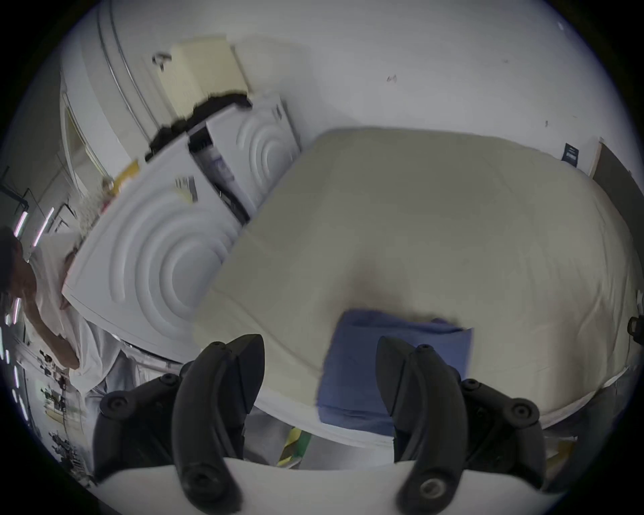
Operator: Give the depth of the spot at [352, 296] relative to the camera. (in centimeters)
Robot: 36.3
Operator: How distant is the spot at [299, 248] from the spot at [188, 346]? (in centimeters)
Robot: 50.7
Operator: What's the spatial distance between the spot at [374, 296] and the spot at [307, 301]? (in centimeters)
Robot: 13.6
